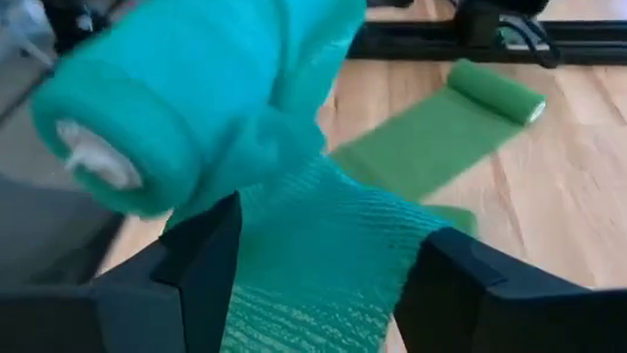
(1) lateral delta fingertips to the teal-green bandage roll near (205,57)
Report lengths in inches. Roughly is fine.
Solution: Left by 1 in.
